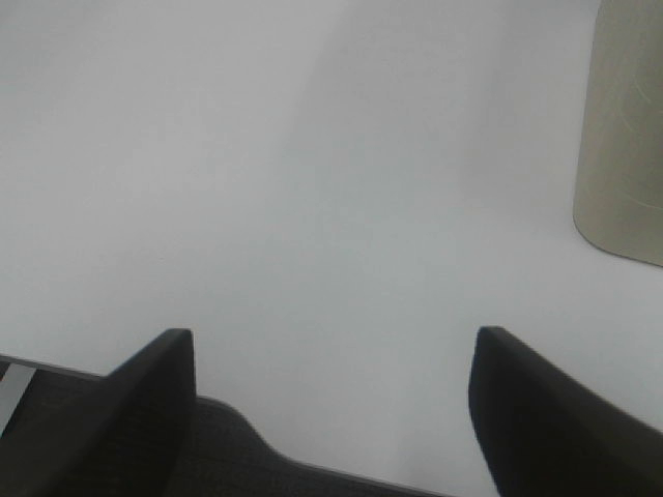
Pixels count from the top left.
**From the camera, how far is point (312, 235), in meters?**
0.384 m.

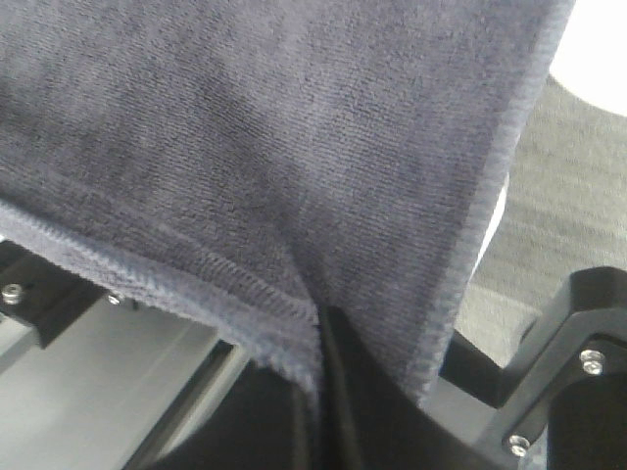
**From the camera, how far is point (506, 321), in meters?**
1.200 m.

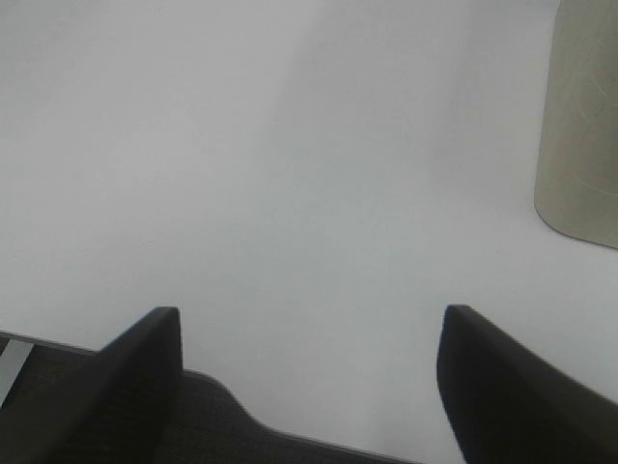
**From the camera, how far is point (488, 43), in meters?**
0.499 m.

